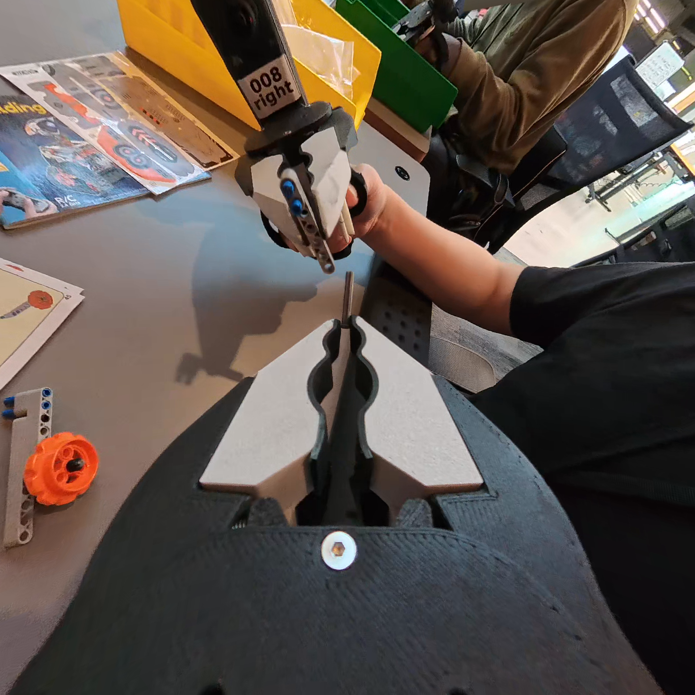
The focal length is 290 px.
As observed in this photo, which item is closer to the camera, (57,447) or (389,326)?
(57,447)

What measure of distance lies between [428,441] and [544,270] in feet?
1.266

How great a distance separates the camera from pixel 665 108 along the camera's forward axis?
831 millimetres

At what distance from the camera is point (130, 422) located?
0.211 meters

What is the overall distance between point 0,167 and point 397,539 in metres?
0.378

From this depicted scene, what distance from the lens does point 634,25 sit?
409.7 centimetres

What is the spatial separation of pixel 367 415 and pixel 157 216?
0.313 metres

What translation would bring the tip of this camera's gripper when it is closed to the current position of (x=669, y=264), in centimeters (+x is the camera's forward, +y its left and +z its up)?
(14.1, -32.5, 6.9)

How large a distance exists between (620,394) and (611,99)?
1.259 metres

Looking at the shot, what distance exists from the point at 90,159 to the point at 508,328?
0.496 m

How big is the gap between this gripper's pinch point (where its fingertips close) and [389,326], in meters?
0.199

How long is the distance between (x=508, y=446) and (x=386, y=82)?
76.6 cm

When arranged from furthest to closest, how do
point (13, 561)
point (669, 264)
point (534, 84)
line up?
1. point (534, 84)
2. point (669, 264)
3. point (13, 561)

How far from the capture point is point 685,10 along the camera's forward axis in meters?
3.885

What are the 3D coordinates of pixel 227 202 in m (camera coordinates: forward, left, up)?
(0.330, 0.135, 0.165)

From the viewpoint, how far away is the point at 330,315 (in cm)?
33.9

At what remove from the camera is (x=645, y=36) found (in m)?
4.102

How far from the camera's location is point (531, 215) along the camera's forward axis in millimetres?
1013

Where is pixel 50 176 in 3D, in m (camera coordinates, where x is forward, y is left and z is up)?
(0.247, 0.252, 0.145)

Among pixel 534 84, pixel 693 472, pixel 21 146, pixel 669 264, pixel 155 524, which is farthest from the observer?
pixel 534 84

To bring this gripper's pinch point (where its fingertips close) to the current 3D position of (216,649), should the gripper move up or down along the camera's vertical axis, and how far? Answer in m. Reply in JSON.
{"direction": "down", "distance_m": 0.056}

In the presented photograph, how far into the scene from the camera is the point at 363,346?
11.0cm

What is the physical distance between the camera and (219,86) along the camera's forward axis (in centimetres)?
36.1

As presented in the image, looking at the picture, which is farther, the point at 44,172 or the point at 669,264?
the point at 669,264

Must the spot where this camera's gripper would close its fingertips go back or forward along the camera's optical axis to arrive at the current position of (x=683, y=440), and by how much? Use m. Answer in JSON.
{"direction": "forward", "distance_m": 0.074}

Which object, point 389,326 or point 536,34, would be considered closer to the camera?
point 389,326

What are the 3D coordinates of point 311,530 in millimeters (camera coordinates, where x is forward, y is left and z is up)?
(53, 7, -33)
